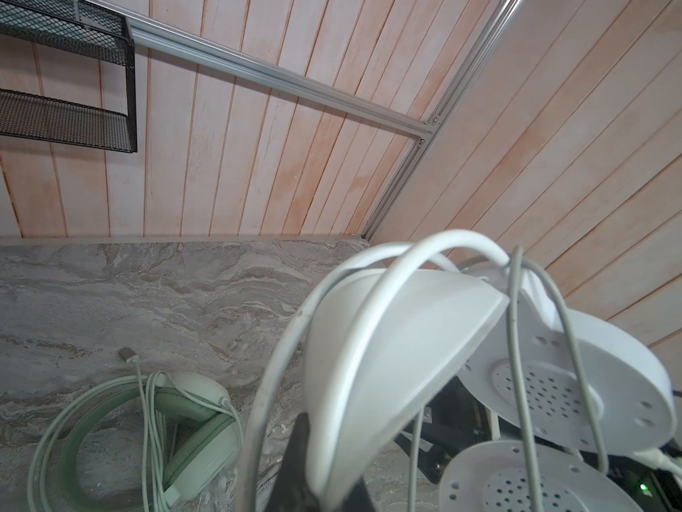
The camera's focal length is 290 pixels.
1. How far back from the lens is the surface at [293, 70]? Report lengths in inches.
~23.1 inches.
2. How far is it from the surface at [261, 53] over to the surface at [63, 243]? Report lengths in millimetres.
~509 millimetres.
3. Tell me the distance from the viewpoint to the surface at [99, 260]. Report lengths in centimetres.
~52.1 centimetres.
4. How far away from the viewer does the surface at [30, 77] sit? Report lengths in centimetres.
~39.0 centimetres.
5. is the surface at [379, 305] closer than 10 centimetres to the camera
Yes.
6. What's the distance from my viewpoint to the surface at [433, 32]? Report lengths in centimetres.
~68.9 centimetres.
